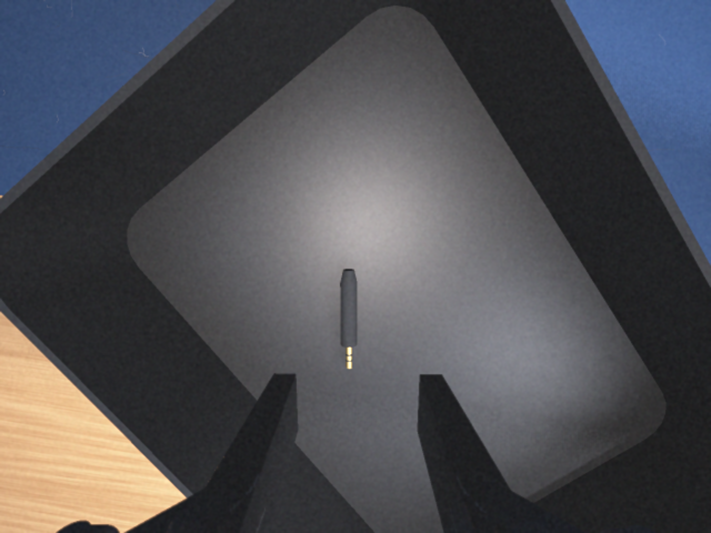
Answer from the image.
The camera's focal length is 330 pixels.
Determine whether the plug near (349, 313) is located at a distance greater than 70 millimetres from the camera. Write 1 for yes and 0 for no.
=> 1
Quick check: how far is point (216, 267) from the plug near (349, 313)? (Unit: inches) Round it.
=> 3 inches.
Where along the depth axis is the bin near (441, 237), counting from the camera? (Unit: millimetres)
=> 170 millimetres.
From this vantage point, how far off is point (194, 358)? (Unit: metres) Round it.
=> 0.17 metres.
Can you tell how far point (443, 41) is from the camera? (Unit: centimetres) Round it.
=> 15 centimetres.
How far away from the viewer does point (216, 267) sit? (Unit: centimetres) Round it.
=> 17 centimetres.
